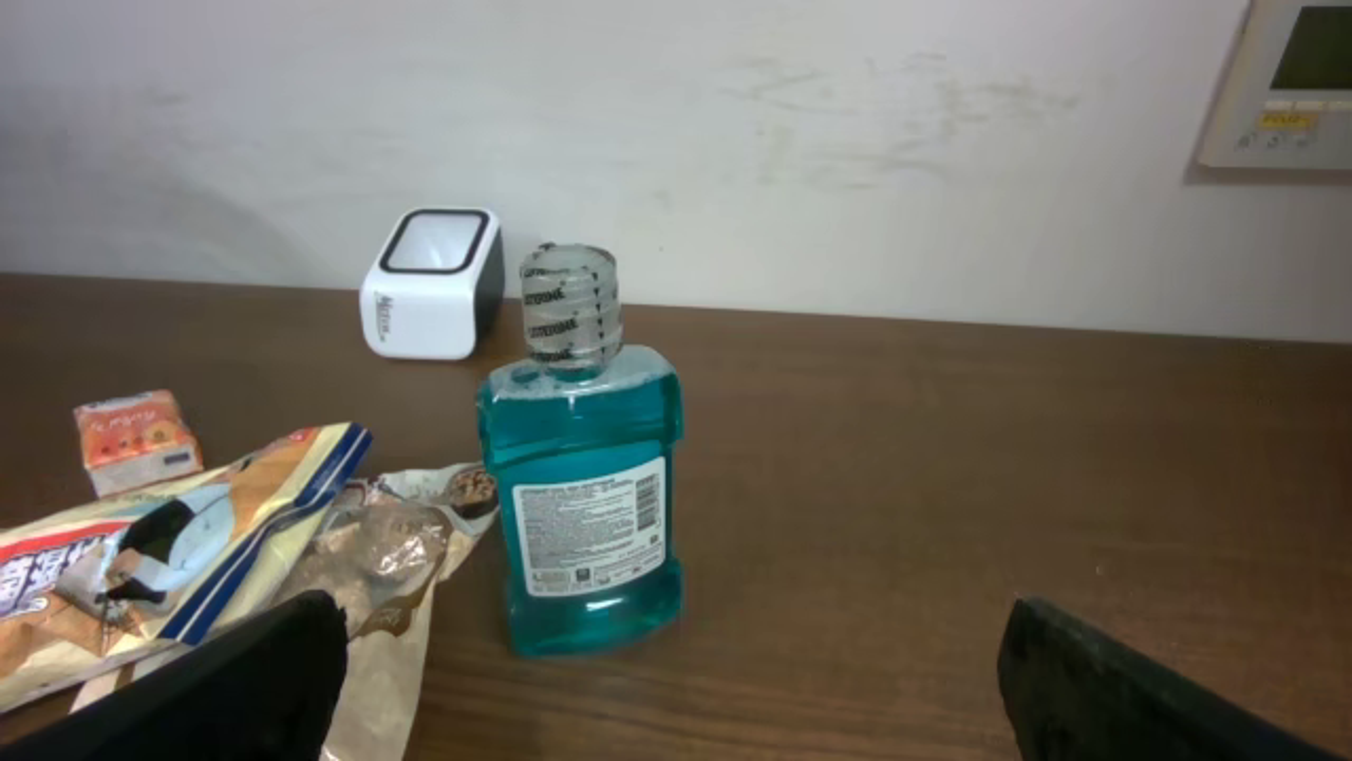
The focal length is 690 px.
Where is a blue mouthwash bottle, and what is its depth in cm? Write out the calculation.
Location: (579, 404)
Opposite edges: (484, 456), (679, 438)
Size in pixels = sqrt((679 - 484)^2 + (456 - 438)^2) = 196 px
Physical size ≈ 7.1 cm
Distance = focal length * physical size / size in pixels = 690 * 7.1 / 196 = 25.0 cm
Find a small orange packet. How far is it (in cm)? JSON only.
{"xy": [138, 442], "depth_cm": 38.0}
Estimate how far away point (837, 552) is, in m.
0.35
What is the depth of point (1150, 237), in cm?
55.2
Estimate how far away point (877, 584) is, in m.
0.33
